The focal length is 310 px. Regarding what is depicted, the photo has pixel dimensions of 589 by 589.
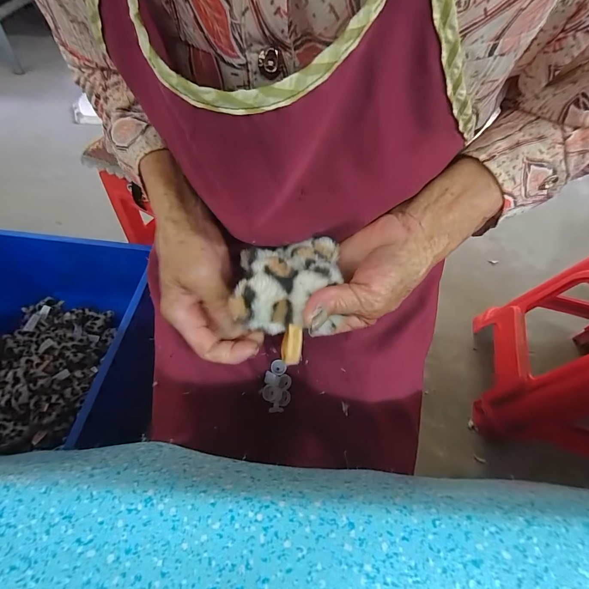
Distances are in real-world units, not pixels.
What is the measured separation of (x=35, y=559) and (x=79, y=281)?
1056 millimetres

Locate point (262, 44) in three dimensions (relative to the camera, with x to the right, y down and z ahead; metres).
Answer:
(-0.016, -0.121, 0.149)

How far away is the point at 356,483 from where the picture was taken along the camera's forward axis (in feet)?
0.444

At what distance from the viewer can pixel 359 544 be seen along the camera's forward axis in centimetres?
11.4

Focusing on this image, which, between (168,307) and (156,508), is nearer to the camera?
(156,508)

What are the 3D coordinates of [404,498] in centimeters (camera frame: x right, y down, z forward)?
(4.6, 8.4, 12.7)

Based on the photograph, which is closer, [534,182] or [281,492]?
[281,492]

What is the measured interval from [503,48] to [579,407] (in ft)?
3.093

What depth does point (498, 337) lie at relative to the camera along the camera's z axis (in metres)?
0.850

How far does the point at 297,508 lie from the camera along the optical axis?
0.398 feet

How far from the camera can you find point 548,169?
9.19 inches

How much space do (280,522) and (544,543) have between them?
10.1 centimetres

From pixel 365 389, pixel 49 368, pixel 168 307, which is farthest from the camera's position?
pixel 49 368

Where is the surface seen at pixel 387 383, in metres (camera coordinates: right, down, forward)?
(0.081, 0.078, 0.267)

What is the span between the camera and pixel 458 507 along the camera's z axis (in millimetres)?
124

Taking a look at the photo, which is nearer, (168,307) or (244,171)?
(244,171)

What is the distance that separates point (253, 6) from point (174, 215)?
146mm

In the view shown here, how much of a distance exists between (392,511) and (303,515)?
35mm

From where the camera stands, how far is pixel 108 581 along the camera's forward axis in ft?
0.354

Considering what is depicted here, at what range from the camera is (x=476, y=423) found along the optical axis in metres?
0.844

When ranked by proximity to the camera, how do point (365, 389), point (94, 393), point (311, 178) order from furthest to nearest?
point (94, 393)
point (365, 389)
point (311, 178)

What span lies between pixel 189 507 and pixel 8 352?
101.7 cm

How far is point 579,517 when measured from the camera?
0.402ft
